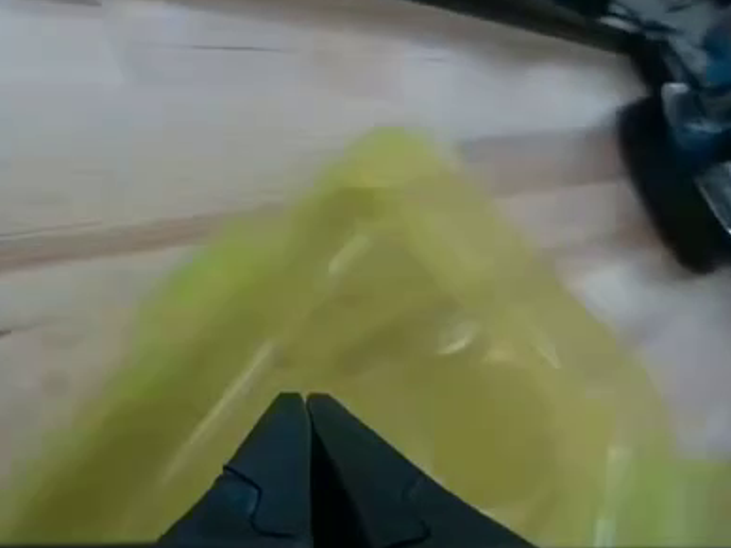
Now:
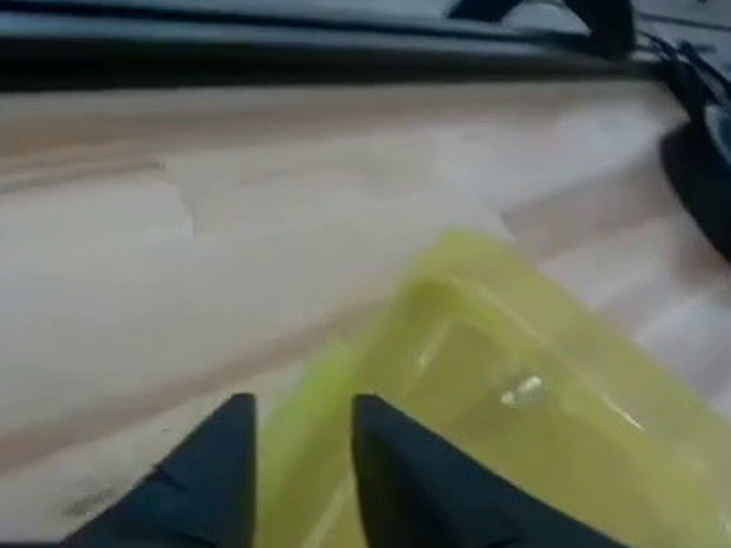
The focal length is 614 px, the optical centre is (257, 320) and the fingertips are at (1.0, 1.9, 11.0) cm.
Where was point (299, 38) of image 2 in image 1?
out of view
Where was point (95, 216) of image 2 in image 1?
[15, 38]
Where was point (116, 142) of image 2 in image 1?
out of view
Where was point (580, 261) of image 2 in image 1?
[526, 206]
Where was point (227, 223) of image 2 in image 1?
[155, 84]
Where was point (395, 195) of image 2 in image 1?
[354, 95]
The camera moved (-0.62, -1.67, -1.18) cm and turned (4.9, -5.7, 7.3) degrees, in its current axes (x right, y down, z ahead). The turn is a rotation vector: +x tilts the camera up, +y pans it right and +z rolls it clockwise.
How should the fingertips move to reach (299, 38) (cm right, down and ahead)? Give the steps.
Match in image 1: out of view, so can't triangulate
Depth by eye ≈ 21.0 cm
Right of the camera = (x − centre x) × depth ÷ focal length = (299 − 257) × 21.0 ÷ 614 = 1.4 cm
Down from the camera = (y − centre y) × depth ÷ focal length = (38 − 320) × 21.0 ÷ 614 = -9.6 cm
From the fingertips = (right, down, depth) − fingertips = (1.4, -9.6, 21.0) − (1.0, 1.9, 11.0) = (0.4, -11.5, 10.0) cm
Between the fingers? no
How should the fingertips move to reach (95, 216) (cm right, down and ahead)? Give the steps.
Match in image 1: (15, 38)
Lens distortion: small
Corrected for the turn = (15, 38) rotated by (-4.9, 5.7, -7.3) degrees = (61, 134)
Disparity in y = 134 − 216 = -82 px
Pixels from centre = 134 − 320 = -186 px
Depth = (focal length × move down − pixels from centre × move ahead) ÷ disparity = (614 × (-1.67) − (-186) × (-1.18)) ÷ (-82) = (-1025.38 − 219.48) ÷ (-82) = -1244.86 ÷ (-82) = 15.2 cm
Right of the camera = (x − centre x) × depth ÷ focal length = (95 − 257) × 15.2 ÷ 614 = -4.0 cm
Down from the camera = (y − centre y) × depth ÷ focal length = (216 − 320) × 15.2 ÷ 614 = -2.6 cm
From the fingertips = (right, down, depth) − fingertips = (-4.0, -2.6, 15.2) − (1.0, 1.9, 11.0) = (-5.0, -4.5, 4.2) cm
Between the fingers? no
